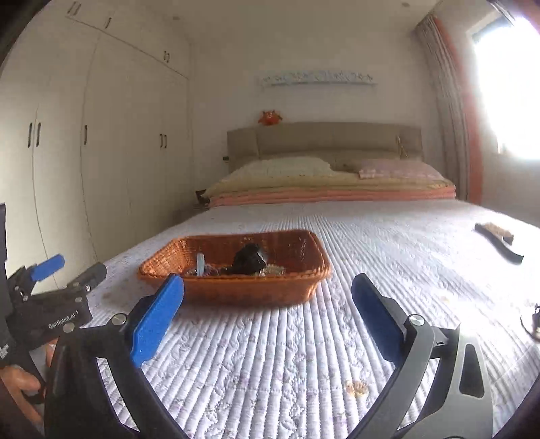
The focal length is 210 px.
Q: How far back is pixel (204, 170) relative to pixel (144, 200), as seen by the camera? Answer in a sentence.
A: How much farther pixel (204, 170) is than pixel (144, 200) from the camera: 0.66m.
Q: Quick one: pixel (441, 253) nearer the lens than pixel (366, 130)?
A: Yep
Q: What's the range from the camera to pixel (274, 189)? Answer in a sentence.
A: The range from the camera to pixel (274, 189) is 1.25m.
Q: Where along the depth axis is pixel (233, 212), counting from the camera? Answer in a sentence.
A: The depth of pixel (233, 212) is 1.05m.
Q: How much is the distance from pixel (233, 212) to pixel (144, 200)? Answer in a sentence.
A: Pixel (233, 212) and pixel (144, 200) are 0.86m apart.
